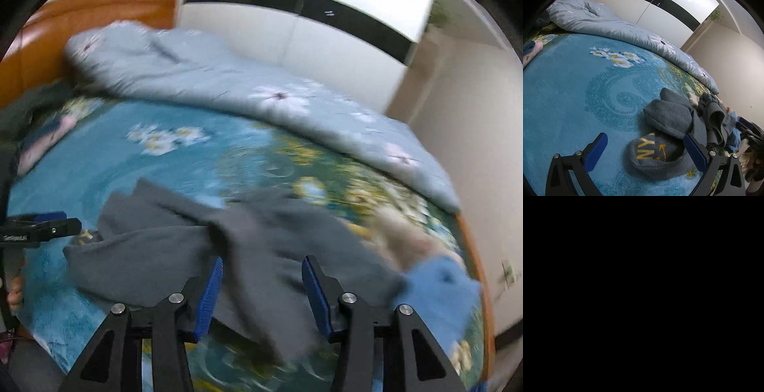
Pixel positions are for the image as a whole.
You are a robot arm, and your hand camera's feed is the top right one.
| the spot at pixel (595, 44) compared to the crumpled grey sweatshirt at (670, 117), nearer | The crumpled grey sweatshirt at (670, 117). |
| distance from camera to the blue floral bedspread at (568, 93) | 14 centimetres. |
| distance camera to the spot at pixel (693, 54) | 247 centimetres. |
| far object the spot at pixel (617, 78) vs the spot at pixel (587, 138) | The spot at pixel (617, 78). |
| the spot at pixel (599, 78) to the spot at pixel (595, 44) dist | 23 centimetres. |
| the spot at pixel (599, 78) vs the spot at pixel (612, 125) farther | The spot at pixel (599, 78). |
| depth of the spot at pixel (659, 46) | 46 centimetres. |
